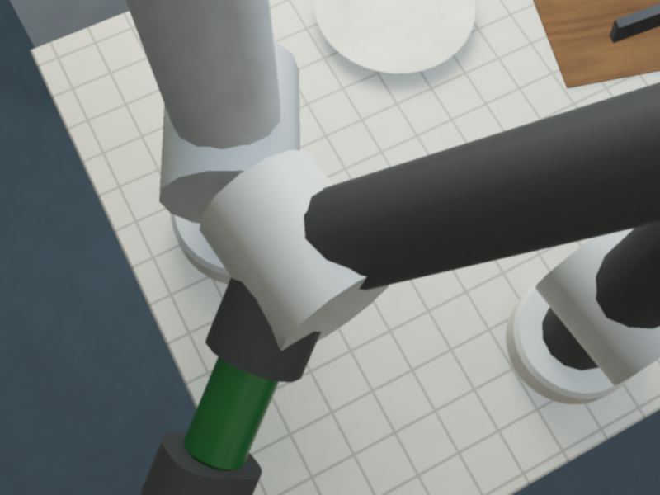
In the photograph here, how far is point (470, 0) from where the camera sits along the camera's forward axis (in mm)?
793

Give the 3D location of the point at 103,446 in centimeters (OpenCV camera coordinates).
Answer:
(-35.1, 30.9, 123.4)

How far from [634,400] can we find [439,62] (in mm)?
355

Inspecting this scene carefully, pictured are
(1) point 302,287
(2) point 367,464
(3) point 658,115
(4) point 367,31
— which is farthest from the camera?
(4) point 367,31

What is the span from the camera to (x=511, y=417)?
0.67 m

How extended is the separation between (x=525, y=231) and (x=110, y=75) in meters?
0.52

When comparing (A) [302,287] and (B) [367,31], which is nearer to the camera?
(A) [302,287]

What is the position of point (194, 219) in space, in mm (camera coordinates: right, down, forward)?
(-98, -21, 578)

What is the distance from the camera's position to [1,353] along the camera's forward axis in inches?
50.38

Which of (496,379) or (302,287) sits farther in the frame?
(496,379)

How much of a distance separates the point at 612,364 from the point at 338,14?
43.6 cm

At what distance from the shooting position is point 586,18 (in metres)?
0.81

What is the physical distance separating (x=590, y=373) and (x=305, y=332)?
11.90 inches

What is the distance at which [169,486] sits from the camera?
0.47m

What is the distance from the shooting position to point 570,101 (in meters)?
0.77

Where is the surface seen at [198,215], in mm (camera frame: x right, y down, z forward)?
(-95, -23, 572)

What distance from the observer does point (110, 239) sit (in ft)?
4.44

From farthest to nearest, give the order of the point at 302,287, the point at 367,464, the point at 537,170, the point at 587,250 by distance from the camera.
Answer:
the point at 367,464 → the point at 587,250 → the point at 302,287 → the point at 537,170

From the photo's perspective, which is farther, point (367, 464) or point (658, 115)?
point (367, 464)

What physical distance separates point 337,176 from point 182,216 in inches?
8.04

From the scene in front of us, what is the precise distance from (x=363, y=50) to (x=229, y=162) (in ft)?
1.03

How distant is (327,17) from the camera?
0.78 m

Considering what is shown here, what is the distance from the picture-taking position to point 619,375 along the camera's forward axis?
0.55 meters
